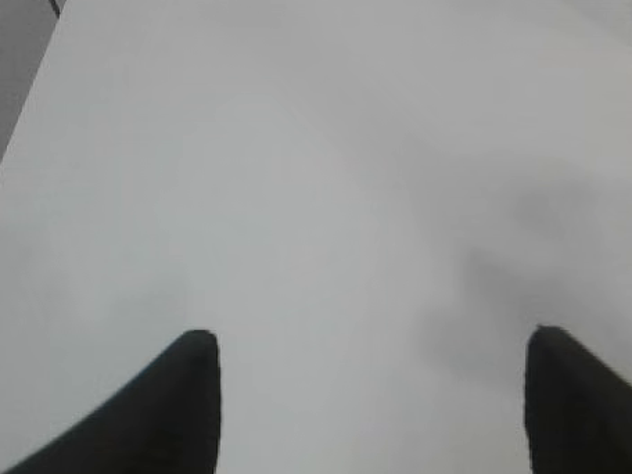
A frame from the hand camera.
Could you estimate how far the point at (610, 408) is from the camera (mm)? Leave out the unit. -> 88
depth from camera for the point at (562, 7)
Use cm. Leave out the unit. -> 55.4
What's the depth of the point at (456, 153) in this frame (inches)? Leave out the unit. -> 18.5
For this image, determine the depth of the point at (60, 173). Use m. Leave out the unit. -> 0.489
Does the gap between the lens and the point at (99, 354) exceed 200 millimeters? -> Yes.
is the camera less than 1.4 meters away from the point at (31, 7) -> Yes.
